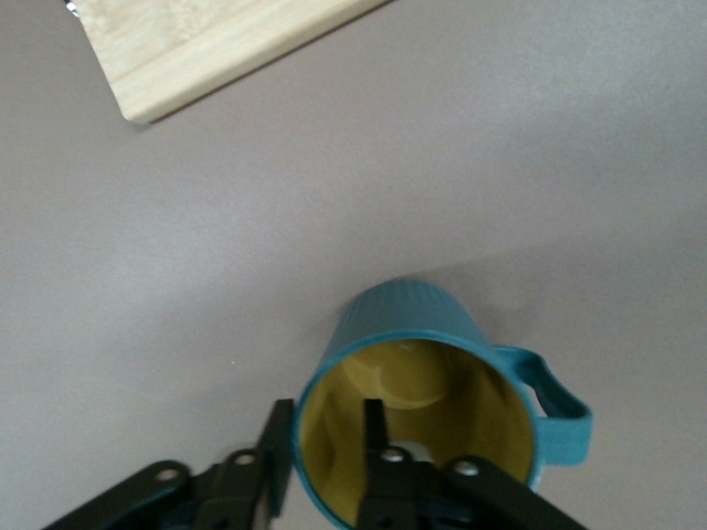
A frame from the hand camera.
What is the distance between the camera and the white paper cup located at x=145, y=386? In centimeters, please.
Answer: I don't see any white paper cup in this image.
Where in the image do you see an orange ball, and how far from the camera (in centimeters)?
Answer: I can't spot any orange ball.
Tell me the distance from the viewpoint to the point at x=296, y=410. In centimeters, please.
Answer: That's 14.0 cm.
Is the point at x=176, y=284 less than 56 cm away from where the picture was taken? True or false?
Answer: True
What depth would a depth sensor at the camera report for the teal cup located at x=425, y=414? In centimeters, please.
Answer: The teal cup located at x=425, y=414 sits about 20.9 cm away.
